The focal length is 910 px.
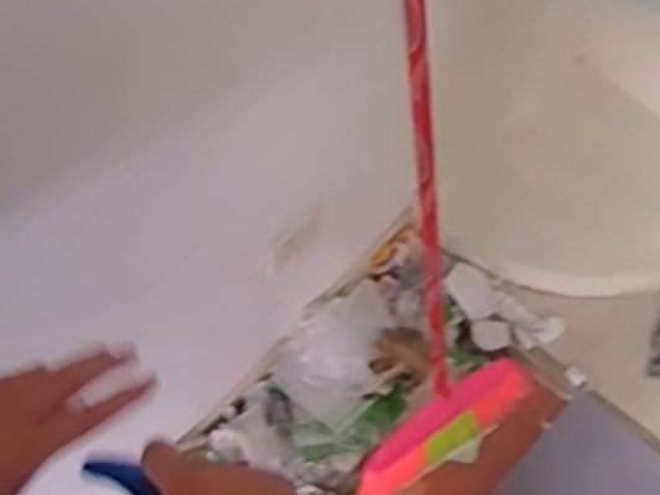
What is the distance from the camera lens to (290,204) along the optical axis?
116.3 centimetres

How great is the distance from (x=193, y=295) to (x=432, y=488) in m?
0.555

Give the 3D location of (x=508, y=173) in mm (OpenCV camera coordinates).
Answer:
(352, -144, 1795)

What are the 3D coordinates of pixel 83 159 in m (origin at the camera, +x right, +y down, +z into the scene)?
(-0.170, -0.060, 0.654)

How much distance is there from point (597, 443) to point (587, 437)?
21 mm

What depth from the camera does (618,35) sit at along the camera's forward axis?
5.328 ft

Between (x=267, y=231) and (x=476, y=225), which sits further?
(x=476, y=225)

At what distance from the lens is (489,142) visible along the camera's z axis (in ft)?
5.820

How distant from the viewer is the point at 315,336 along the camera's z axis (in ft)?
4.957

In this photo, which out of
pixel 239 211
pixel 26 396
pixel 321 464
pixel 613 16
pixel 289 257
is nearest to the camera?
pixel 26 396

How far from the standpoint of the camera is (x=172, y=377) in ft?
4.246

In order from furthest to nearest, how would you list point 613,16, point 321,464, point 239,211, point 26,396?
point 613,16 → point 321,464 → point 239,211 → point 26,396

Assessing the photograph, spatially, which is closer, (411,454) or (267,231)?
(267,231)

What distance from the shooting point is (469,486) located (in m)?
1.467

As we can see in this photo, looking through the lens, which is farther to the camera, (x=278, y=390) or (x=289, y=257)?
(x=278, y=390)

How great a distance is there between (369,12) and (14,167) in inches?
17.97

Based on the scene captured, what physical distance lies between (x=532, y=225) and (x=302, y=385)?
62.0 centimetres

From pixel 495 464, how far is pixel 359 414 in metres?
0.242

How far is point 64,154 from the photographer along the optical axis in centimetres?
63.0

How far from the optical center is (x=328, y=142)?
109.8 centimetres

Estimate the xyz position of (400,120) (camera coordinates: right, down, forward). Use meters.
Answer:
(0.088, -0.156, 1.144)

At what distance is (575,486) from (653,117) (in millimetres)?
691

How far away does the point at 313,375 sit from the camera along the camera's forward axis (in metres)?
1.500
